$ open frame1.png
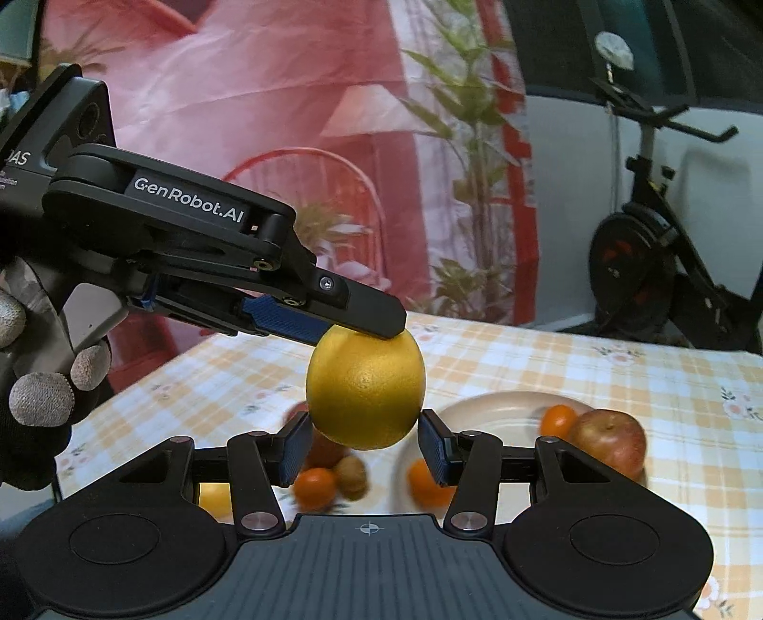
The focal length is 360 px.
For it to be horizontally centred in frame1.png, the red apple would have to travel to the left.
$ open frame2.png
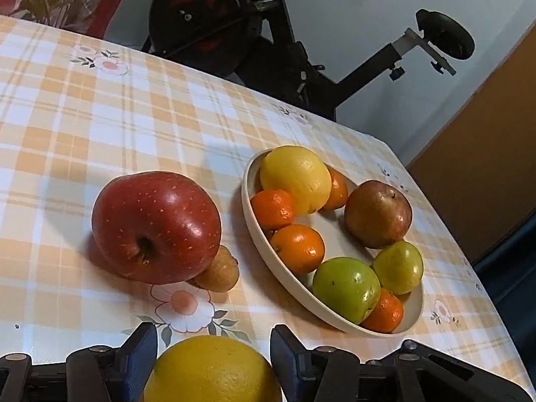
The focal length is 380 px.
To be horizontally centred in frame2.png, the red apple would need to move right.
